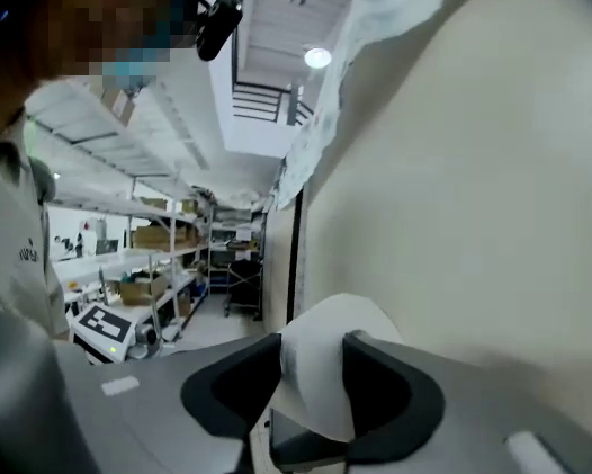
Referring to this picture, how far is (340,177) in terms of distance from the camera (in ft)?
0.930

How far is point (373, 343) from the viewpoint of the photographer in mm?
72

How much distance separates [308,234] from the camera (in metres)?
0.684

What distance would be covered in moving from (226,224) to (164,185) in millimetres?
1575

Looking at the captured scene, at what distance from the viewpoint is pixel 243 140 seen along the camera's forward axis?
2.330m

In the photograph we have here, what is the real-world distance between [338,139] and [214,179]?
3.526m

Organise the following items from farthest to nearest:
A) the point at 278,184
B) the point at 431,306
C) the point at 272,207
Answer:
1. the point at 272,207
2. the point at 278,184
3. the point at 431,306

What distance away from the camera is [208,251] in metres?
3.116

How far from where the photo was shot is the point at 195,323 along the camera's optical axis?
2.055m

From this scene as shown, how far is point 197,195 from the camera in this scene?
242.3 cm

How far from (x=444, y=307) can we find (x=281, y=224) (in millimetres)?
1041

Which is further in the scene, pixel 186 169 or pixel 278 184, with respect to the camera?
pixel 186 169

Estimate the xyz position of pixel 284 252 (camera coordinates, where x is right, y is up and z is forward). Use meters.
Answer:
(-0.065, -0.086, 0.927)

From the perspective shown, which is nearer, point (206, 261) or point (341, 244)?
point (341, 244)

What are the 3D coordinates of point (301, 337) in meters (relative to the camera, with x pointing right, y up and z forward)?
(0.002, -0.056, 0.086)

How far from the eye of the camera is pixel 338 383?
7.3cm

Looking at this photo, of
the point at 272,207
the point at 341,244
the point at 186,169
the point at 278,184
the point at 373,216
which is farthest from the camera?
the point at 186,169

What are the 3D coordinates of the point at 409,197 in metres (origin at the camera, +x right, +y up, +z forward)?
(0.082, 0.031, 0.108)

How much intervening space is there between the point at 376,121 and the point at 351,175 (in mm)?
83

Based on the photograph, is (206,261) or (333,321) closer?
(333,321)

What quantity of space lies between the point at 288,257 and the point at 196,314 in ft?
7.861

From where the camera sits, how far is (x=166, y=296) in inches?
59.00

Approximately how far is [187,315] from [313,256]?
2375 mm
